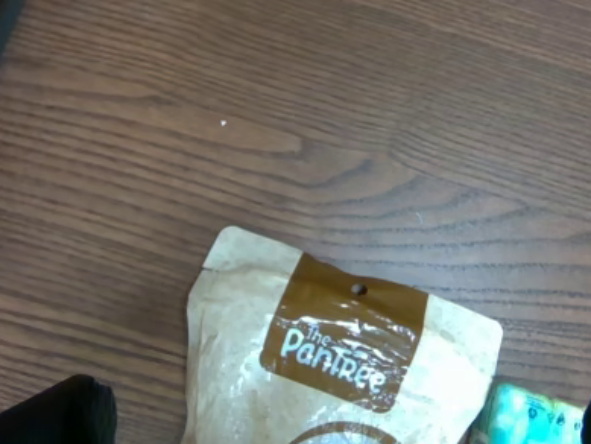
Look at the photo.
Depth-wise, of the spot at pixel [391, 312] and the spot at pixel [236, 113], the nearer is the spot at pixel [391, 312].
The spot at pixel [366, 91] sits 279 mm from the camera.
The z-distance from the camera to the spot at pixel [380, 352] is 230 mm.
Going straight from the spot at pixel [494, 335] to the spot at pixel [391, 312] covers 59 mm.
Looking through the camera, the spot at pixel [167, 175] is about 271 mm away.
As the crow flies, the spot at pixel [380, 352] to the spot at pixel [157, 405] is 114 mm.
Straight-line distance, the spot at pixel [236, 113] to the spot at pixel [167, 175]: 50 mm.
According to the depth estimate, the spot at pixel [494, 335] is 245 mm from the camera.
